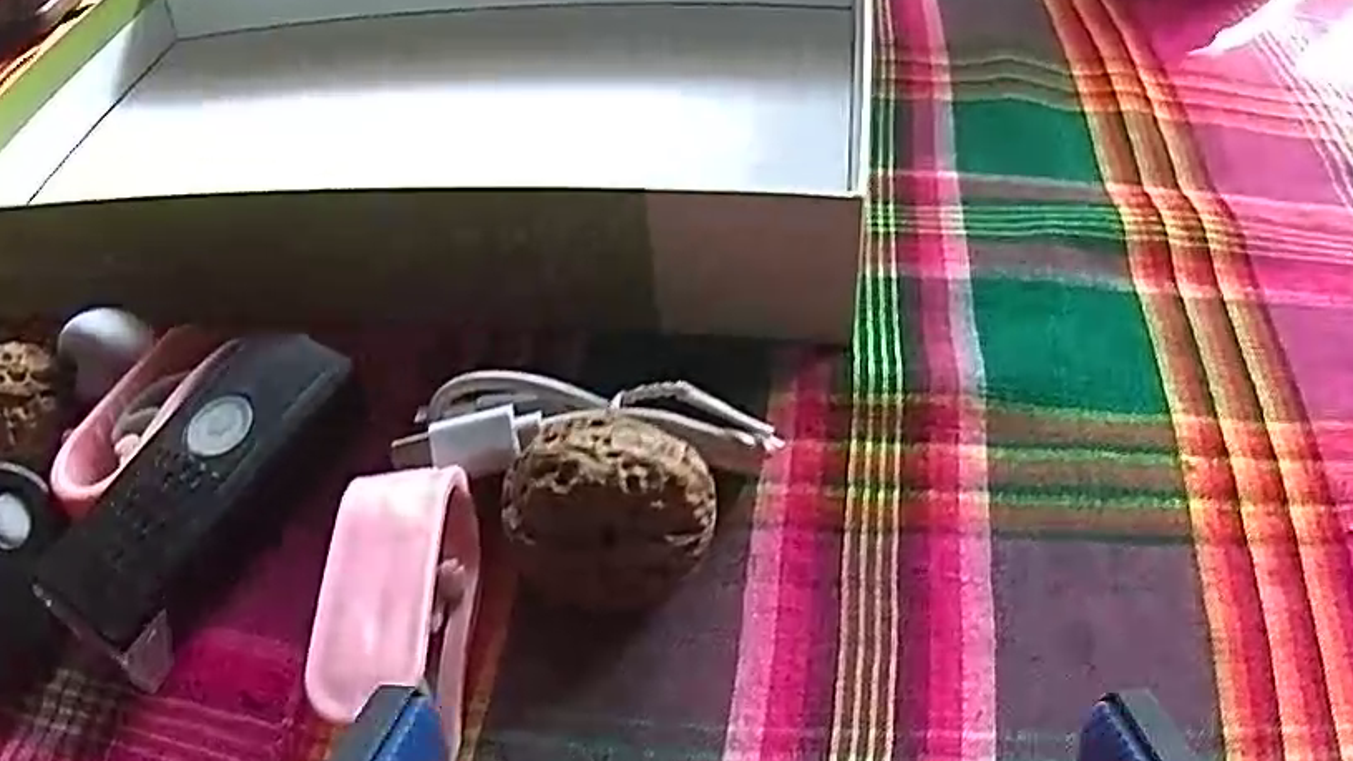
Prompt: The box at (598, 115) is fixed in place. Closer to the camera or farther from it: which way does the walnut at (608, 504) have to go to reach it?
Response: Farther.

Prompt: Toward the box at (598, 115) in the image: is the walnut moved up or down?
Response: Up.

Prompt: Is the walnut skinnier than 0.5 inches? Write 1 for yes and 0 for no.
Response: 0

